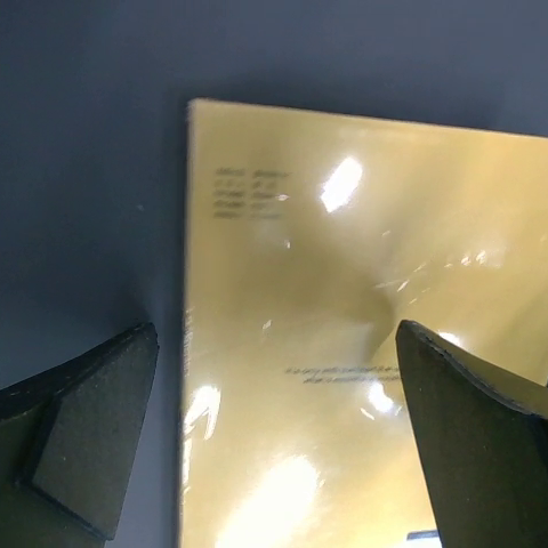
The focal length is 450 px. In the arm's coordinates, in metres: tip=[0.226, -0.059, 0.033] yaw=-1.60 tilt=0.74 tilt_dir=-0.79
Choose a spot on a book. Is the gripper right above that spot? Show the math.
Book: pixel (338, 227)
Where the gripper would land: (274, 332)
Gap right in the picture: about 0.018 m
Gap up in the picture: about 0.036 m
Picture right, in the arm's axes = (cos(yaw), sin(yaw)) = (cos(-1.60), sin(-1.60)) = (-0.029, -1.000)
Picture up, in the arm's axes = (-sin(yaw), cos(yaw)) = (1.000, -0.029)
Move = gap right * picture right + gap up * picture up = 0.018 * (-0.029, -1.000) + 0.036 * (1.000, -0.029) = (0.035, -0.019) m
Goal = tip + move = (0.226, -0.059) + (0.035, -0.019) = (0.261, -0.078) m
Length of the move = sqrt(0.035^2 + (-0.019)^2) = 0.040 m
Lined up (within 0.02 m)? 0.040 >= 0.02, so no
